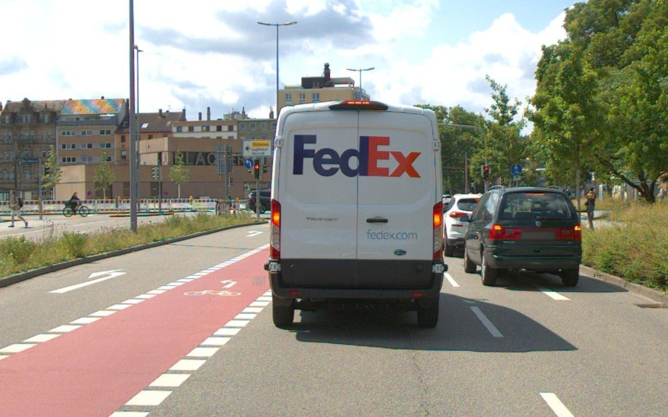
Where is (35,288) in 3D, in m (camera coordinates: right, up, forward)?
(-4.88, -1.24, 15.16)

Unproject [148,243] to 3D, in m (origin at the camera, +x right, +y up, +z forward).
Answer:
(-5.37, -0.97, 26.64)

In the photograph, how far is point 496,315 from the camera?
473 inches

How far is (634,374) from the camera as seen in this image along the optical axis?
25.8 ft

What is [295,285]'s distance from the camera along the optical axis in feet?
32.4

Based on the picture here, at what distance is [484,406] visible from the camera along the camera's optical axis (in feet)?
22.2

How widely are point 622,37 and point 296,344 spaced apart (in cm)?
7446

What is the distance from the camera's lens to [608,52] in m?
77.3

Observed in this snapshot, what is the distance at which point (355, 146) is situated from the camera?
9.88 meters

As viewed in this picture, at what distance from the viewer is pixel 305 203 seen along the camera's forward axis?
9.89 m

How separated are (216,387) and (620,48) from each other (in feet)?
251

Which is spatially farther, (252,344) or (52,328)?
(52,328)

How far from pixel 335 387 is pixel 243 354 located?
70.7 inches

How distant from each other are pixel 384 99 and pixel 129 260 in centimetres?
1345

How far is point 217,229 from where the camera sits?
3757 cm

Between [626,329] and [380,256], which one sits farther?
[626,329]

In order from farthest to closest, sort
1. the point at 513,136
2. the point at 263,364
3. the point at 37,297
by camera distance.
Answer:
the point at 513,136, the point at 37,297, the point at 263,364

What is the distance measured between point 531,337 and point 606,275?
8000 millimetres

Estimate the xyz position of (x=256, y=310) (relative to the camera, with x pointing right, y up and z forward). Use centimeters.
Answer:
(-106, -133, 1246)

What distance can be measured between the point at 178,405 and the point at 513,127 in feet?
103

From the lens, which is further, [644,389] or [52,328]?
[52,328]

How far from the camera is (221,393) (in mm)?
7232

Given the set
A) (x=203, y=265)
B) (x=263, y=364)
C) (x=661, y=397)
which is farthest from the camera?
(x=203, y=265)
